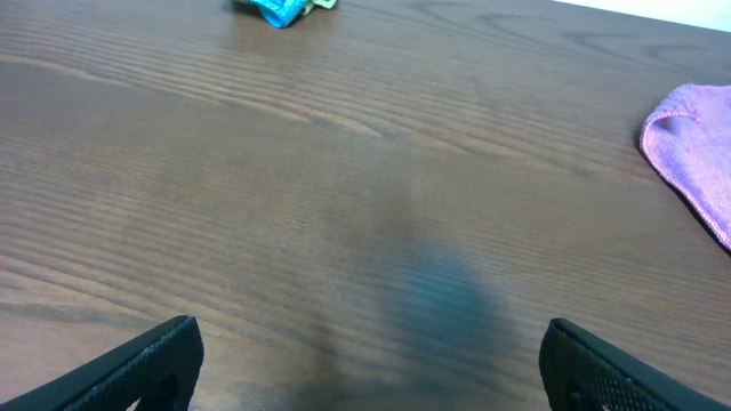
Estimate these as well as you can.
the lilac cloth at x=687, y=131 left-right offset (centimetres; use signs: + is left): -30
up/down move to align with the blue cloth at x=280, y=17 (tool frame) (centimetres; use signs: + is up): +8
required lateral move for the blue cloth at x=280, y=17: left
